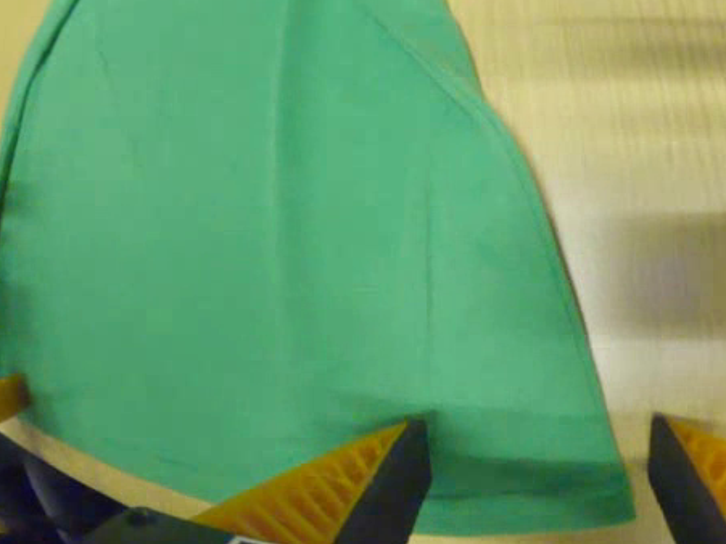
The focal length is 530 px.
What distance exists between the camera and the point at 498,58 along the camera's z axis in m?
0.148

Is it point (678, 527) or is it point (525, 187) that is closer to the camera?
point (678, 527)

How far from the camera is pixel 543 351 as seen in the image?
142 mm

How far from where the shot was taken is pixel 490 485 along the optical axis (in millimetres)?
152

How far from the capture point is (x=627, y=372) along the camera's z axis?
0.432 ft

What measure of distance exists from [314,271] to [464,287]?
52 millimetres

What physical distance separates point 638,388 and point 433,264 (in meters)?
0.074

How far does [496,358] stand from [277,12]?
0.173 m

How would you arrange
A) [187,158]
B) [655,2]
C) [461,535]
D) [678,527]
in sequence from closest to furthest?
[678,527], [655,2], [461,535], [187,158]

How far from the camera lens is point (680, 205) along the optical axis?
4.86 inches

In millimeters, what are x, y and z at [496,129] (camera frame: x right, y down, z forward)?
(39, -49, 147)

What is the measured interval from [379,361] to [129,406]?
14.5 centimetres

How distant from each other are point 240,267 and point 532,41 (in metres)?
0.136

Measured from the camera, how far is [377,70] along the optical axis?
6.56 inches

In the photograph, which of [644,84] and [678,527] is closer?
[678,527]

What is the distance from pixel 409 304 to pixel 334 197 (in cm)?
4.8

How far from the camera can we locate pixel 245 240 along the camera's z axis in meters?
0.189

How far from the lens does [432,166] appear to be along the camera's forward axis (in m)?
0.157

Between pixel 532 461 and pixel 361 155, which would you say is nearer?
pixel 532 461

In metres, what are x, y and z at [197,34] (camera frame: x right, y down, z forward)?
(-0.086, -0.117, 0.210)

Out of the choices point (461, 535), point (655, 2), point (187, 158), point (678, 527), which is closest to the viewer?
point (678, 527)

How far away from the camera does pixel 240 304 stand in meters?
0.191

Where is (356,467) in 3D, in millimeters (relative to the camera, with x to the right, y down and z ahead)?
(-5, 58, 129)
